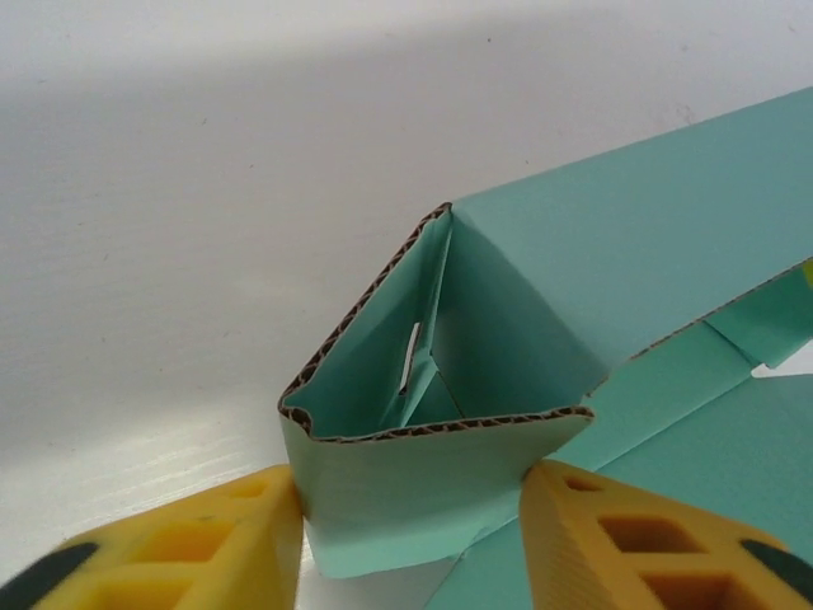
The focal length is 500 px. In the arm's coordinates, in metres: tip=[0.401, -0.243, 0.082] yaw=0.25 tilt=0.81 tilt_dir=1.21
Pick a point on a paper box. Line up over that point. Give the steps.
Paper box: at (616, 286)
Where the gripper would land: (412, 489)
Offset right in the picture ≈ 0.020 m
Offset up in the picture ≈ 0.035 m
Picture right, in the arm's axes = (cos(yaw), sin(yaw)) = (cos(0.25), sin(0.25)) = (0.969, 0.247)
Picture up, in the arm's axes = (-sin(yaw), cos(yaw)) = (-0.247, 0.969)
Move = offset right × picture right + offset up × picture up = 0.020 × (0.969, 0.247) + 0.035 × (-0.247, 0.969) = (0.011, 0.039) m
Goal = tip + move = (0.401, -0.243) + (0.011, 0.039) = (0.412, -0.204) m
Distance to move = √(0.011² + 0.039²) = 0.041 m
Lined up before moving (within 0.02 m)? 0.041 ≥ 0.02, so no
